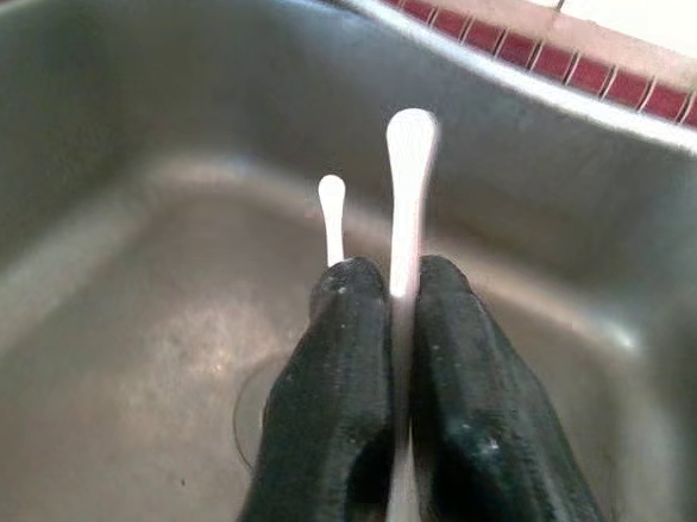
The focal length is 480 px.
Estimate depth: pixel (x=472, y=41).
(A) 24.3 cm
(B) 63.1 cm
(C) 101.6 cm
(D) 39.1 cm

(A) 24.3 cm

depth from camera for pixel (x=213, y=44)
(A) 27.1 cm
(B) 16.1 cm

(A) 27.1 cm

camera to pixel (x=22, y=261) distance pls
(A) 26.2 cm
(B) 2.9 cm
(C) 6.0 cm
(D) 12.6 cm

(A) 26.2 cm

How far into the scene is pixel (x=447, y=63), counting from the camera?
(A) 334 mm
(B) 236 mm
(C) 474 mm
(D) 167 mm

(B) 236 mm

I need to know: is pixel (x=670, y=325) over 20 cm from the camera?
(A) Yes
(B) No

(A) Yes

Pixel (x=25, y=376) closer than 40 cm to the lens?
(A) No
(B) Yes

(B) Yes

